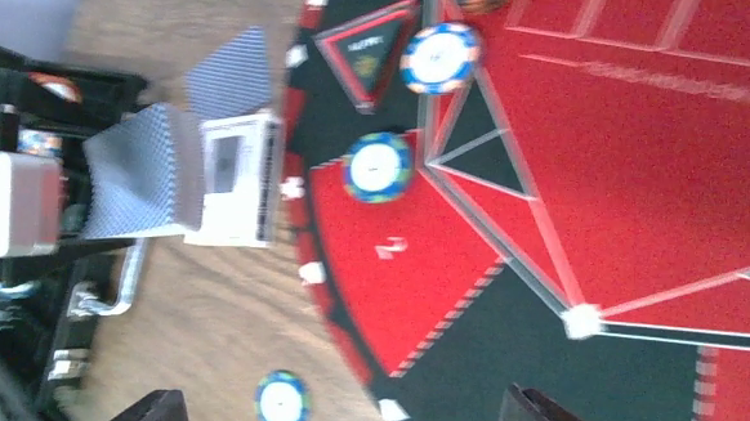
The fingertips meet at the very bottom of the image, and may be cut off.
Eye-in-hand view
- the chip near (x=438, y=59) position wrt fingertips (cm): right by 5.2; up by 4.4; forward by 21.5
